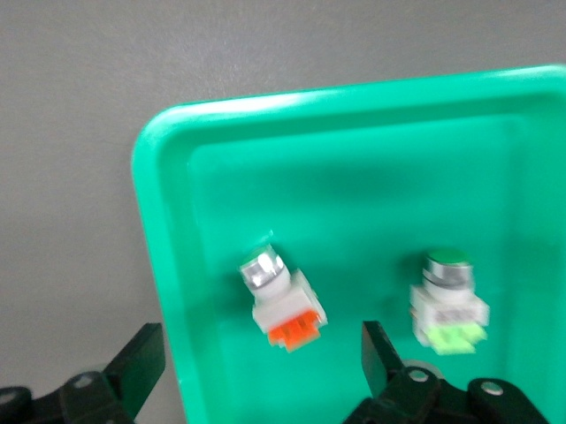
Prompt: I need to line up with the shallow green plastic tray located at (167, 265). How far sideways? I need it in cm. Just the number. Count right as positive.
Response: -6.2

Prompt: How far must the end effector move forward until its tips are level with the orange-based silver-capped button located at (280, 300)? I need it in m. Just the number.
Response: 0.049

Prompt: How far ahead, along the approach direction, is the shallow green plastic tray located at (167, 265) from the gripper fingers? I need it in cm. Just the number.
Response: 4.7

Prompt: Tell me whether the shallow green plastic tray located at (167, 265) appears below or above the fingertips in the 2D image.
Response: above

